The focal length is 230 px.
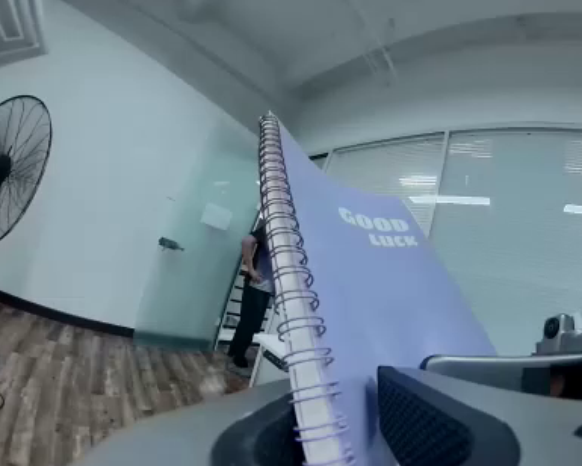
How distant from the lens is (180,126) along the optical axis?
7.211 ft

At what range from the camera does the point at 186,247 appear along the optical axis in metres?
2.291

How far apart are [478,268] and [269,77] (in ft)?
10.364

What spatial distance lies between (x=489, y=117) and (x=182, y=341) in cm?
332.6

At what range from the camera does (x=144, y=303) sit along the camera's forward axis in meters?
2.037

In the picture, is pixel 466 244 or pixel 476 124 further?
pixel 476 124

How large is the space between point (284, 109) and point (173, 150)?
156.1cm

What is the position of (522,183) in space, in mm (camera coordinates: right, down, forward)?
(1228, -308, 833)

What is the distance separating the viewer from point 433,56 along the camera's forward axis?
167.6 centimetres

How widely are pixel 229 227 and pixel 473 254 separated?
90.59 inches

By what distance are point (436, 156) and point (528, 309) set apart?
3.700 ft

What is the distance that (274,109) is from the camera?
9.424 ft

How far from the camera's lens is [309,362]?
3.28 inches

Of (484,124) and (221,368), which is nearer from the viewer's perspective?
(484,124)

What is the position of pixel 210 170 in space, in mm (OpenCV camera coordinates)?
(-847, -651, 2414)

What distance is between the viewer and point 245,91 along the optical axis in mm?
2606

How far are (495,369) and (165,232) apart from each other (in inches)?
96.98

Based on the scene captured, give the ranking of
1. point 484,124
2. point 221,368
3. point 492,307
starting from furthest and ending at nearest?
point 221,368 → point 484,124 → point 492,307

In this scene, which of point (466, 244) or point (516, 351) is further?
point (466, 244)

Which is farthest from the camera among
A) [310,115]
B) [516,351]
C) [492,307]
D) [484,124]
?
[310,115]

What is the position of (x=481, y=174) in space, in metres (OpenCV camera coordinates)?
(1.099, -0.379, 1.036)

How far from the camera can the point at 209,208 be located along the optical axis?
2419mm

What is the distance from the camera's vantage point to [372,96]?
2.076 meters
